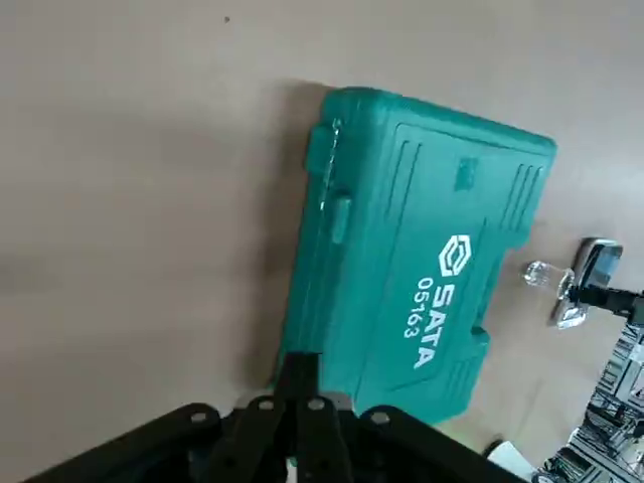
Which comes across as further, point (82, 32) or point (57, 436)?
point (57, 436)

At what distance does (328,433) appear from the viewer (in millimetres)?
95

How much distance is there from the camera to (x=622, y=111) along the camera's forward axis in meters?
0.670

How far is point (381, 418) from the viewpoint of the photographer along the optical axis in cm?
10.2

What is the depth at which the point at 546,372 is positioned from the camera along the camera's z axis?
930mm

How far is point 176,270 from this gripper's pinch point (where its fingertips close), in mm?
175

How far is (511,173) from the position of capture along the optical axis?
35.9 cm

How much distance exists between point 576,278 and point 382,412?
831 millimetres

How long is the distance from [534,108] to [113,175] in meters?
0.502

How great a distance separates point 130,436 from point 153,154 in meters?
0.206

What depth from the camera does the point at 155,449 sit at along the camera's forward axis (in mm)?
93

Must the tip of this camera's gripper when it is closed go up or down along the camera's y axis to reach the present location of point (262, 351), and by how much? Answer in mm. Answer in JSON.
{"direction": "down", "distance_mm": 49}

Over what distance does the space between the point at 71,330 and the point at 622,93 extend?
2.726 ft

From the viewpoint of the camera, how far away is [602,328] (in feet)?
3.589

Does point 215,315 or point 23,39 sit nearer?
point 23,39

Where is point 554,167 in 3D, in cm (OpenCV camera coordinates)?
(35.6, -12.3, 59.6)

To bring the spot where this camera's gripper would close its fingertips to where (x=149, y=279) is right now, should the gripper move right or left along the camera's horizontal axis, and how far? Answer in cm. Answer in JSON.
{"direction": "left", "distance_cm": 11.9}

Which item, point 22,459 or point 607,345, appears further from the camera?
point 607,345

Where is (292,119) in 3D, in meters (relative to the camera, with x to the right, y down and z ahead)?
(-0.025, -0.101, 0.307)

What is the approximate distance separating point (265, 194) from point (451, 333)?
9.40 inches

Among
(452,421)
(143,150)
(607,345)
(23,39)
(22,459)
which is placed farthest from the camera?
(607,345)

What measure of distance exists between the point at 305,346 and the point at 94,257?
17.7 cm

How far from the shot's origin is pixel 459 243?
354 millimetres

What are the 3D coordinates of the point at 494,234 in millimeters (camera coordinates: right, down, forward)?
(167, -12, 380)

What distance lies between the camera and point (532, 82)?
483 millimetres

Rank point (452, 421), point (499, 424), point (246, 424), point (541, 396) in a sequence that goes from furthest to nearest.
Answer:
point (541, 396)
point (499, 424)
point (452, 421)
point (246, 424)

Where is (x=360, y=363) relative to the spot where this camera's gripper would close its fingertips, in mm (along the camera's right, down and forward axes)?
(41, 52, 186)
